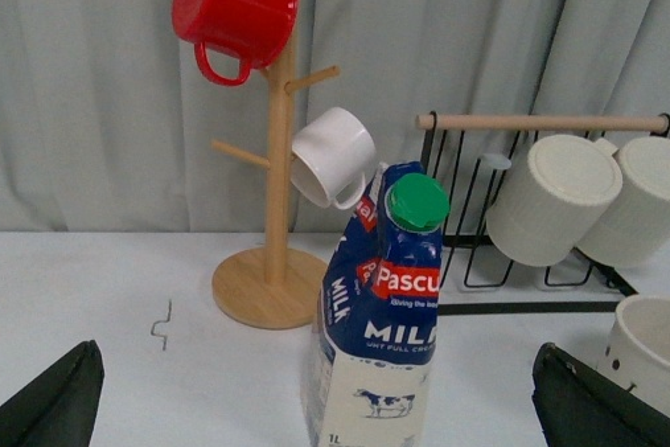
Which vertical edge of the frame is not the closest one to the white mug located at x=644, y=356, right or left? left
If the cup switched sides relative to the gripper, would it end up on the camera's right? no
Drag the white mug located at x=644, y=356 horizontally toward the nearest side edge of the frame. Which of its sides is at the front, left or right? right
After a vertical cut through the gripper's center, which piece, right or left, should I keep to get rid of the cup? left
